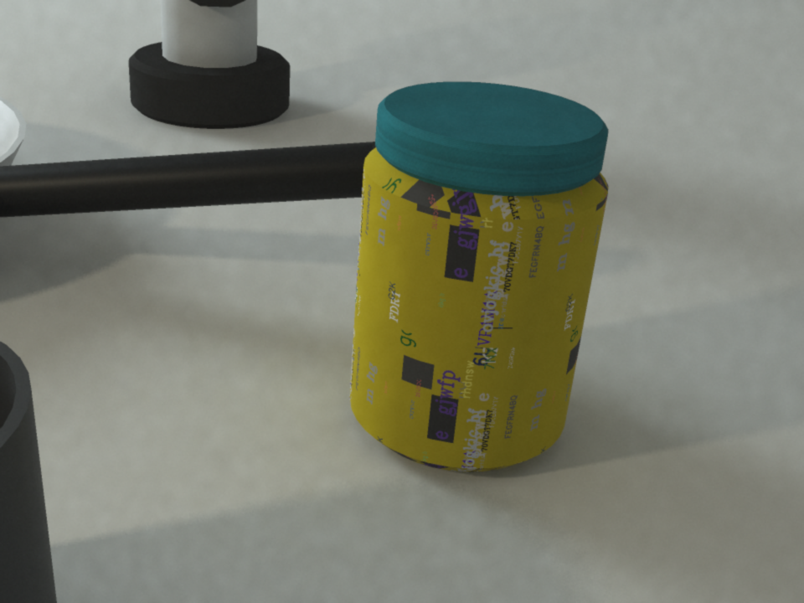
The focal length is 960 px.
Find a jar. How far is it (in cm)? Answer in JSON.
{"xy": [474, 270], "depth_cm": 28.0}
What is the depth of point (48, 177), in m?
0.40
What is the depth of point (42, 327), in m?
0.38
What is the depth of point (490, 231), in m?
0.27
